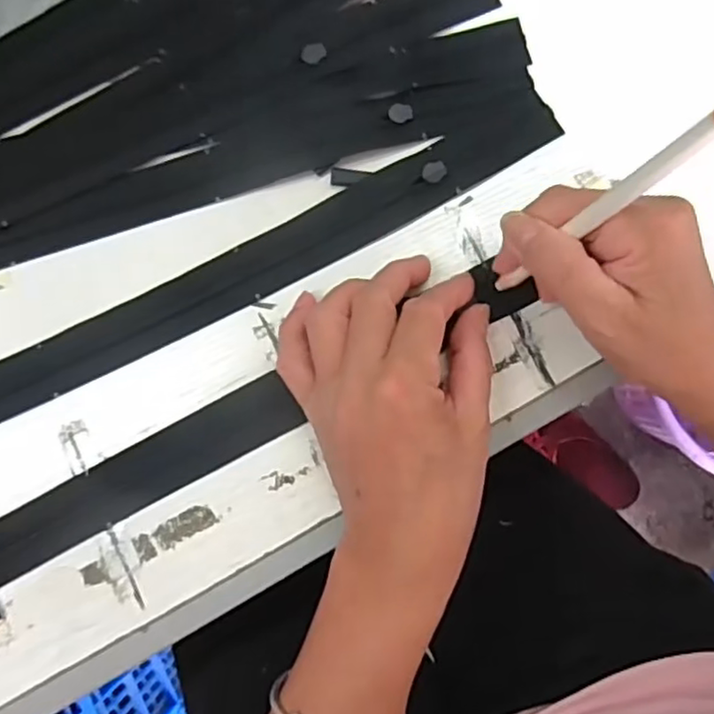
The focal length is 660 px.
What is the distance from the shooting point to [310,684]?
0.987 feet

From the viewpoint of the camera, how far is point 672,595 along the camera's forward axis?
0.453m

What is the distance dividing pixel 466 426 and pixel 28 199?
0.260m

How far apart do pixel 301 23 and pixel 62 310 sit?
19.9 cm

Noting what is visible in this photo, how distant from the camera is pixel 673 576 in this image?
46.0 centimetres

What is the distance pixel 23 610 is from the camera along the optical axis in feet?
1.105

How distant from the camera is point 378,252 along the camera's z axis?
339mm

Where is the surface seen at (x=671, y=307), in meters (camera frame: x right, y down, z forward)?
(0.128, -0.020, 0.264)

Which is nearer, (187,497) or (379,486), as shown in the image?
(379,486)

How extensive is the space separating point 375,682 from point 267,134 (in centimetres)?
26.6

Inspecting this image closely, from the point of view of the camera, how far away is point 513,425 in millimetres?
336

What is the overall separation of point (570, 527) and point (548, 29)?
341 millimetres

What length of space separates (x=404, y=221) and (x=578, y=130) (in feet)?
0.342

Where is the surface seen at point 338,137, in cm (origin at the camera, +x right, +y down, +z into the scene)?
(-1.0, -11.6, 34.1)

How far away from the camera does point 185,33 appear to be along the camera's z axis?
352 mm

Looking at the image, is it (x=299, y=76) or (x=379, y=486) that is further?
(x=299, y=76)

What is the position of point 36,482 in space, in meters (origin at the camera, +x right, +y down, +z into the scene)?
(-0.160, 0.062, 0.339)

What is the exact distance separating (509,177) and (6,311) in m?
0.273

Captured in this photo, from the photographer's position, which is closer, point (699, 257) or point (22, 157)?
point (699, 257)

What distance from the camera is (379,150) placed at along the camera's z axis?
338mm

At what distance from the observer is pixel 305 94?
1.126 feet
